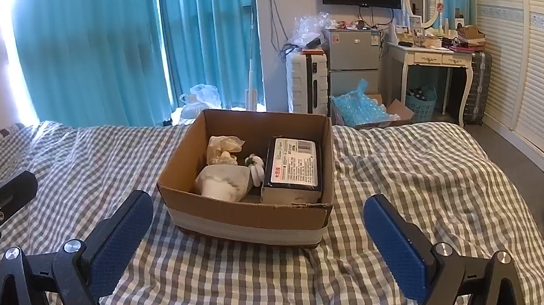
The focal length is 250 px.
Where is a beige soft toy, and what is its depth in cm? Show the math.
Location: (224, 150)
Opposite edges: (206, 150), (241, 150)
Size in the image = 241 - 206 = 35 px
Real size: about 5.7 cm
Distance = focal length * real size / size in the image = 250 * 5.7 / 35 = 40.7 cm
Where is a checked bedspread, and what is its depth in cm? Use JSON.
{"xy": [244, 296], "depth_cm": 25.9}
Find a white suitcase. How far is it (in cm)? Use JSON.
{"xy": [307, 83], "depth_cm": 178.7}
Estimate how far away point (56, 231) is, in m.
0.306
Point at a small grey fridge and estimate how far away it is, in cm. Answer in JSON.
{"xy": [353, 66], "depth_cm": 173.3}
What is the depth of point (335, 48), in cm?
169.2
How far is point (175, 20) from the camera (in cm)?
207.4
